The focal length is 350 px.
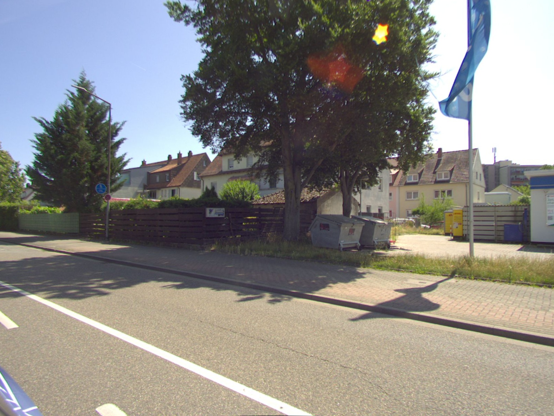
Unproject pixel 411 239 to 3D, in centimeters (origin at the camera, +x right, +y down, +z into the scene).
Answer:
(1013, 228, 2596)

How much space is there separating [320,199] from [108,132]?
629 inches

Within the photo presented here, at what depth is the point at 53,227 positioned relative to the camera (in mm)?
27409

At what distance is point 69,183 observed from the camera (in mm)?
22438

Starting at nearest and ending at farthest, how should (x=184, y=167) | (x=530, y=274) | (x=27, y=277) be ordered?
(x=530, y=274) < (x=27, y=277) < (x=184, y=167)

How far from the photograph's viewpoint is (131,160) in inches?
1027

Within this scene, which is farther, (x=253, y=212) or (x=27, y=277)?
(x=253, y=212)

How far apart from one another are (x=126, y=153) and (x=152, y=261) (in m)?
17.4

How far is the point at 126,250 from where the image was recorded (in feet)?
51.5

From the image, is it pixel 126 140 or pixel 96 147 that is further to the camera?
pixel 126 140

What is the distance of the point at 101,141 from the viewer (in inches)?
954

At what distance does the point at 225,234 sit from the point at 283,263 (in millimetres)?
5693

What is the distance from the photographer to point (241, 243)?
50.5 ft

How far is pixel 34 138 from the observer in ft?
76.2

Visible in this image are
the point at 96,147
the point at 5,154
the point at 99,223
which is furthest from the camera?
the point at 5,154

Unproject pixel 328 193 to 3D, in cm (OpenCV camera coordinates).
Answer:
(340, -92, 2282)

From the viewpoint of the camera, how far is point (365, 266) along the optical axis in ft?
32.5

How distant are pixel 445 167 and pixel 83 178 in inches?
1862

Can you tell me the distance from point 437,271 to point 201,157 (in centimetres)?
4964

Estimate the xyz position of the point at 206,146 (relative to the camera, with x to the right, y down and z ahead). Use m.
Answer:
(-3.11, -2.67, 15.36)

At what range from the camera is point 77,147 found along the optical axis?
22.4m

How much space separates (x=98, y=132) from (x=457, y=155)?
49.2 metres
